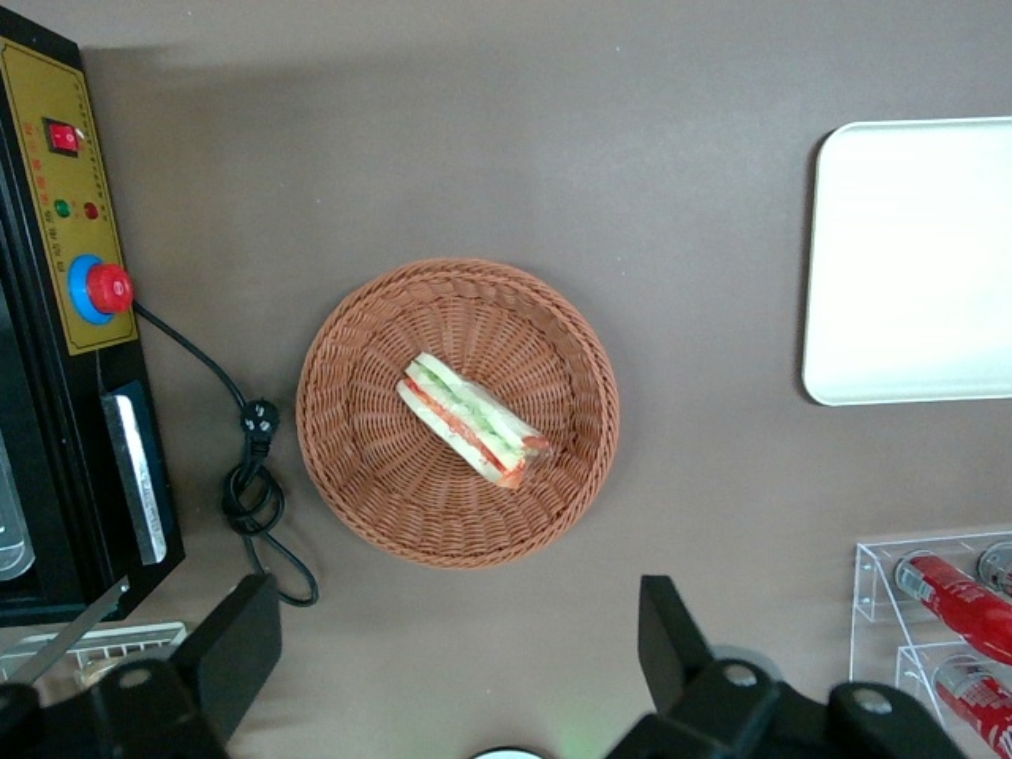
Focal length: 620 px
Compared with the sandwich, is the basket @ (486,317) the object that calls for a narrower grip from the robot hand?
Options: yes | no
no
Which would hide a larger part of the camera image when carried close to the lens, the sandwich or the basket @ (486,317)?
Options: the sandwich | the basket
the basket
